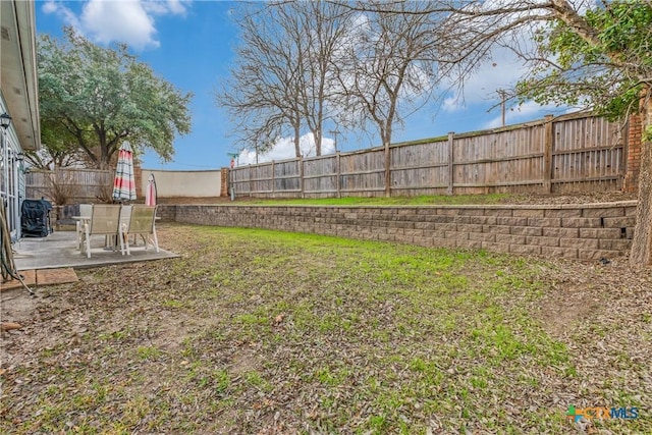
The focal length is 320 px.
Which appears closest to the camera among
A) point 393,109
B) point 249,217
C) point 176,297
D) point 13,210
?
point 176,297

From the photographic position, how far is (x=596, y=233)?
4.34 meters

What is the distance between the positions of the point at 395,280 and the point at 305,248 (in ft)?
8.65

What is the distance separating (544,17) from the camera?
4191mm

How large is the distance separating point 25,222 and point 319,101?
11849 mm

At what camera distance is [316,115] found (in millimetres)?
15656

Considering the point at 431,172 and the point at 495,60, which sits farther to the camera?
the point at 431,172

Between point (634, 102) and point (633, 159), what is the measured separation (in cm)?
207

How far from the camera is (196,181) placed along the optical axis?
1841 cm

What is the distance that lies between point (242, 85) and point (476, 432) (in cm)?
1655

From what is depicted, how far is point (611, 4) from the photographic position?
375cm

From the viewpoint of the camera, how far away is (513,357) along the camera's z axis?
230cm

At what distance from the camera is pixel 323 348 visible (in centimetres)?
244

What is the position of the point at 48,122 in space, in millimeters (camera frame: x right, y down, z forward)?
(-14571, -4973, 16578)

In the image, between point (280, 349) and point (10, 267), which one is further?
point (10, 267)

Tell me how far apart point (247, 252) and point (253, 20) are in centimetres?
1285

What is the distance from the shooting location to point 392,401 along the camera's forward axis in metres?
1.85

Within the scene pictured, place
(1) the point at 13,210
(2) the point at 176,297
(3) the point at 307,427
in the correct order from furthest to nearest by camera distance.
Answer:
(1) the point at 13,210
(2) the point at 176,297
(3) the point at 307,427

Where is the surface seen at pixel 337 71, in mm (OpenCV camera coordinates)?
(317, -3938, 8539)

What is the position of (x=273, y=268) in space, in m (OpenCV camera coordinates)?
(-0.77, 0.75, 4.66)

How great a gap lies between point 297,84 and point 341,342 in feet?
49.9

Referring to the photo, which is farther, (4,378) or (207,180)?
(207,180)

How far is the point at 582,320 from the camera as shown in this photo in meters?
2.83
